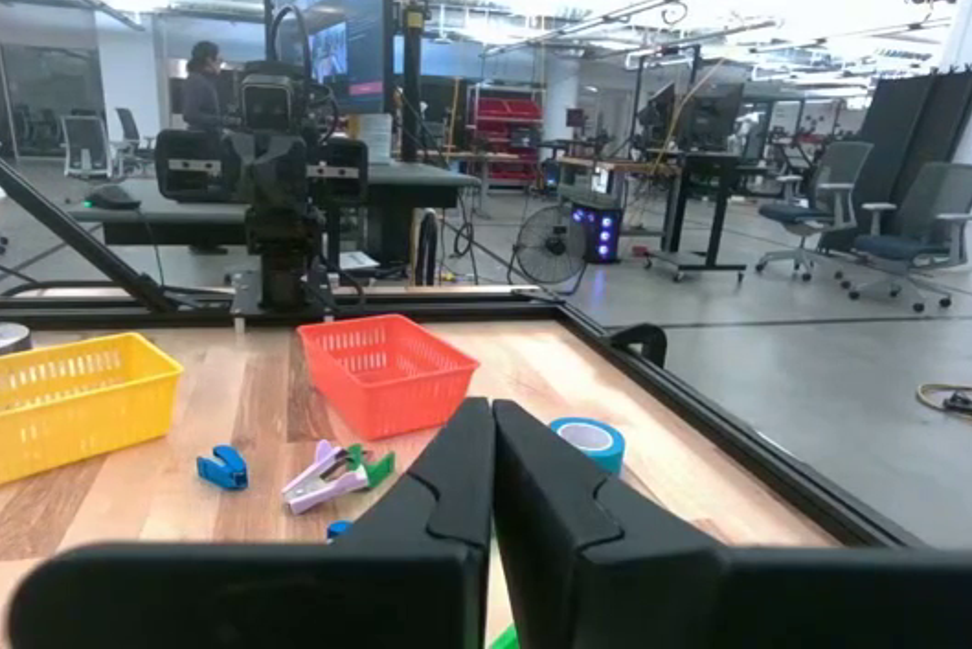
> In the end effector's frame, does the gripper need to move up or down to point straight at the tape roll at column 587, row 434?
Down
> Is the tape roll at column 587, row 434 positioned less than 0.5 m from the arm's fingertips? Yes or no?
Yes
